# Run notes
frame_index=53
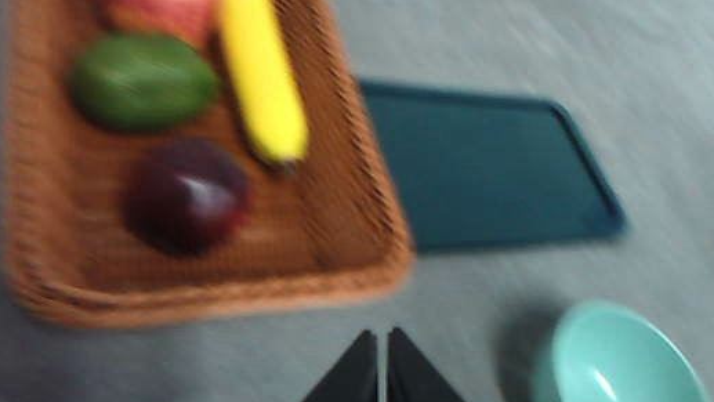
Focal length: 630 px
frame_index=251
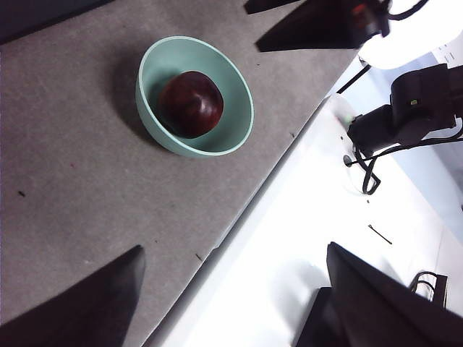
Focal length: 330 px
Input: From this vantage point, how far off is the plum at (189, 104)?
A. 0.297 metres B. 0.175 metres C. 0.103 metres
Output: A.
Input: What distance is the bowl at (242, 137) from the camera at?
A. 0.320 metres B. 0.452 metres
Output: A.
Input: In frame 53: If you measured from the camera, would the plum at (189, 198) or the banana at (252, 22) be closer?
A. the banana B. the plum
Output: B.
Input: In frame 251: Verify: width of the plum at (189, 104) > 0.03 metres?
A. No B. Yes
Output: B.
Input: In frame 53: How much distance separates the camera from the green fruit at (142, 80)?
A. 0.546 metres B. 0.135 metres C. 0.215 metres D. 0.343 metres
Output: D.
